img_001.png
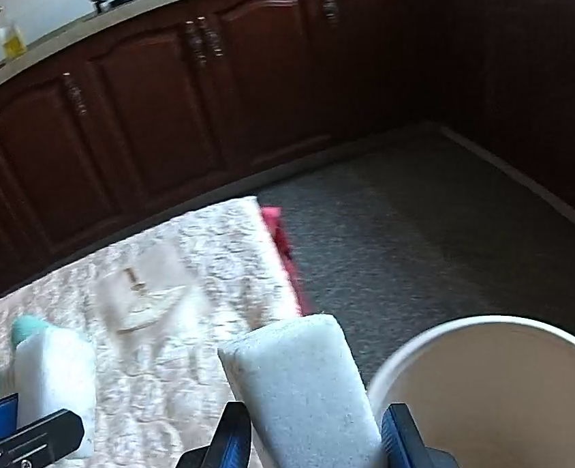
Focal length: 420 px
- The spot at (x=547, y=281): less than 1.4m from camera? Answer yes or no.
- yes
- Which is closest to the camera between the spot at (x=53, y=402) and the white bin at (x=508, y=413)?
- the spot at (x=53, y=402)
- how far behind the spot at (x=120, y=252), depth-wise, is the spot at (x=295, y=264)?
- roughly 0.748m
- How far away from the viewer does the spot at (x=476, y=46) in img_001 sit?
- roughly 1.209m
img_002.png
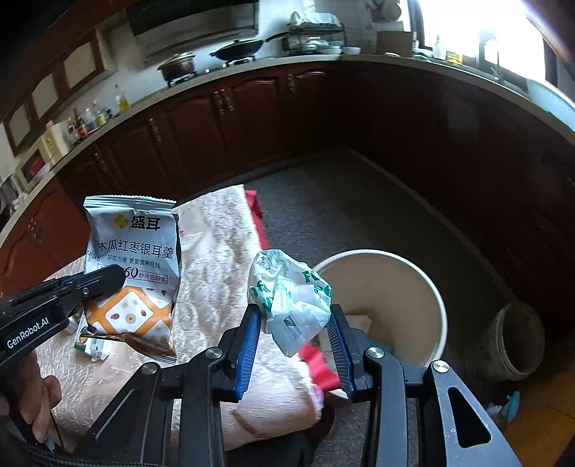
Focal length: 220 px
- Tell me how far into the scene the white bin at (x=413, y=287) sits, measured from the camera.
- roughly 0.376m
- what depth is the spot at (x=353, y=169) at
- roughly 1.426m
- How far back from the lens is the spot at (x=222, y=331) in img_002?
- roughly 0.242m
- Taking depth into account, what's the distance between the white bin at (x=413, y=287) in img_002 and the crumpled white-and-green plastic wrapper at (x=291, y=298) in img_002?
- roughly 0.357m
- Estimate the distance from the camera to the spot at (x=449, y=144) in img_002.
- roughly 0.722m
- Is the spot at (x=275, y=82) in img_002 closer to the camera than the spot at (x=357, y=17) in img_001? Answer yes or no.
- yes
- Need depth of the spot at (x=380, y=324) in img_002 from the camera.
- roughly 0.519m
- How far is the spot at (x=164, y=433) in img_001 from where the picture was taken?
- roughly 0.265m
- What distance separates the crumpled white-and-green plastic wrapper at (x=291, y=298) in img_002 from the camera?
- roughly 0.112m
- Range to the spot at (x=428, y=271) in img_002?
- roughly 0.859m
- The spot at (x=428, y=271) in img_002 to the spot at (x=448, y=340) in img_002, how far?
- roughly 0.332m
